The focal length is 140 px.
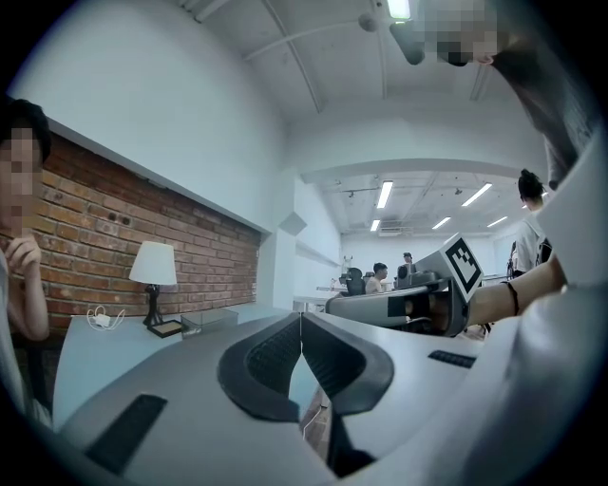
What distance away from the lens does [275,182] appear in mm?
1467

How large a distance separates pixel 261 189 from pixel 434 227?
5.926m

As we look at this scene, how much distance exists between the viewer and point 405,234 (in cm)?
462.8

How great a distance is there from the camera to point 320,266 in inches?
139.74

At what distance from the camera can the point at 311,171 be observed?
58.09 inches

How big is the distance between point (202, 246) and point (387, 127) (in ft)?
7.104

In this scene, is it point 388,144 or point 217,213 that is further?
point 388,144

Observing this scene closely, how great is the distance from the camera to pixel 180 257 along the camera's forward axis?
676mm

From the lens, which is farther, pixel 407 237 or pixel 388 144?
pixel 407 237

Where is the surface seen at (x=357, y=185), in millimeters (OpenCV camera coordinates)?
(1312, -1370, 3121)

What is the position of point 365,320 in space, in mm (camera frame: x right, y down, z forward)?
(61, 74, 121)

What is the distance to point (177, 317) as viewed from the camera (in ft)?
1.857

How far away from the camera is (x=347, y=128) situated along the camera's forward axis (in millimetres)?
1422

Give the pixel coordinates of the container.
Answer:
(211,320)

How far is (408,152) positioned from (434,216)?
462.4cm

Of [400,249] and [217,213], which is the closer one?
[217,213]

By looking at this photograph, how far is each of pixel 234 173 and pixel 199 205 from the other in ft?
1.089

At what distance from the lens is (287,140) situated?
171.9cm
